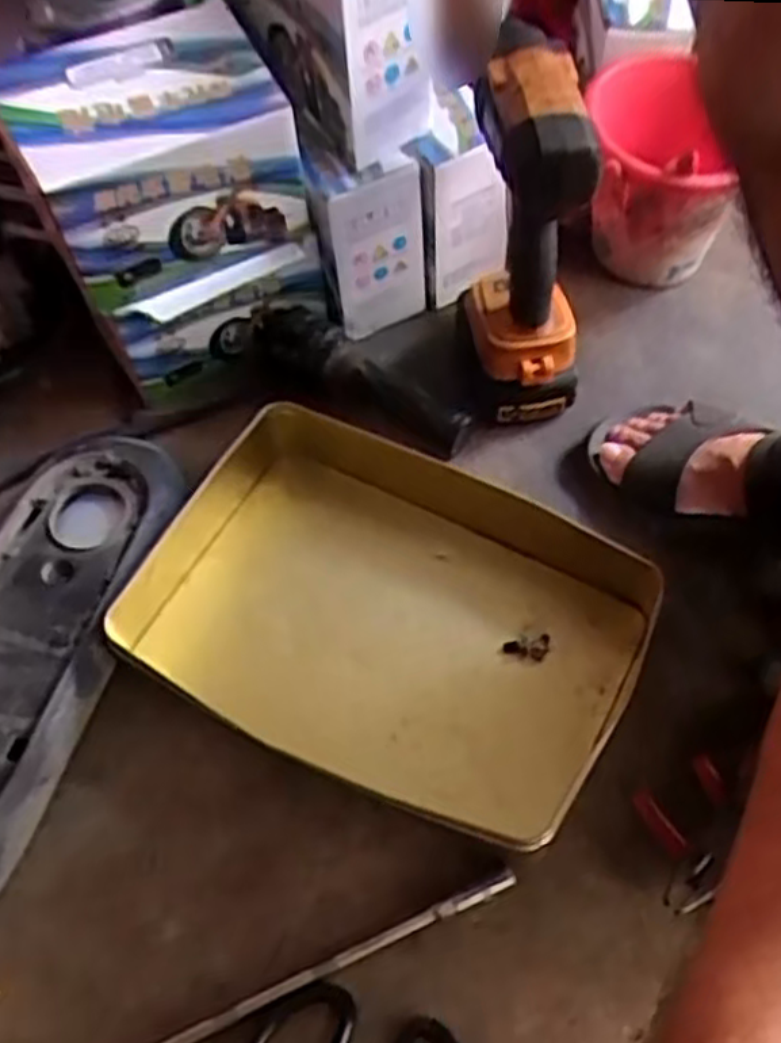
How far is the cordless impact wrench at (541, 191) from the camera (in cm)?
63.6
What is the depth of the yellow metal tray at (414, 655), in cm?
60.6
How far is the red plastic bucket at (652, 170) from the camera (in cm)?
75.1
